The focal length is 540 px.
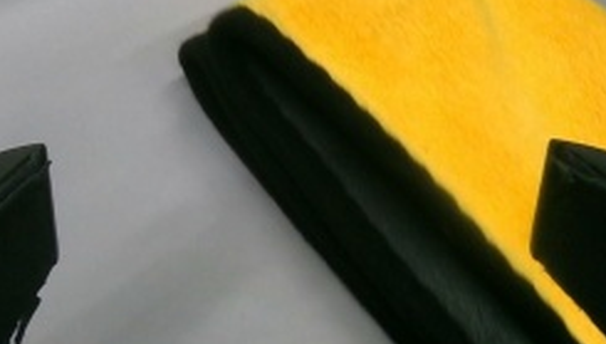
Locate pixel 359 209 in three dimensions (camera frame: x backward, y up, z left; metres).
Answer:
(-0.153, -0.010, -0.015)

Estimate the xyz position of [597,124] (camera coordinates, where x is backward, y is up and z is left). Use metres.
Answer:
(-0.195, 0.017, -0.099)

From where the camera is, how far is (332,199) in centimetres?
15.7

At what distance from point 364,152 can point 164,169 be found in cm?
6.0

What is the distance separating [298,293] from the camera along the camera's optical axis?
0.152m

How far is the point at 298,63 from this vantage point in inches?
6.52

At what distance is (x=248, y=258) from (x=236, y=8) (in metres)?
0.080

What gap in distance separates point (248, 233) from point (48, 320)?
0.058m

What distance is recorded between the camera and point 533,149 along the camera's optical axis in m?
0.183

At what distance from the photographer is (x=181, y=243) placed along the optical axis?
14.9 cm

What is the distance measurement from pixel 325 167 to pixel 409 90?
43 millimetres

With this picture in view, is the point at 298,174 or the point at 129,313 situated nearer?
the point at 129,313

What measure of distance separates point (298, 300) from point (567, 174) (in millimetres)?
84

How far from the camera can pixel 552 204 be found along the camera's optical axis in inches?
3.62

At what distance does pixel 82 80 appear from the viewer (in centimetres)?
16.5

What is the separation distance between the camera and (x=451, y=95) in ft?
0.602

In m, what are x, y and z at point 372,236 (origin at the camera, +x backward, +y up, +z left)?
(-0.151, -0.017, -0.018)

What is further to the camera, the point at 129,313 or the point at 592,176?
the point at 129,313

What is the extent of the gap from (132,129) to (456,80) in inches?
4.28

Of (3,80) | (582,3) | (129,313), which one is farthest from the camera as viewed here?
(582,3)

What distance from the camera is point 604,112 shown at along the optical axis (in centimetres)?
19.8

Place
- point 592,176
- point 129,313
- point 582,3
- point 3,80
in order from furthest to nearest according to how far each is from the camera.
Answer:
point 582,3
point 3,80
point 129,313
point 592,176
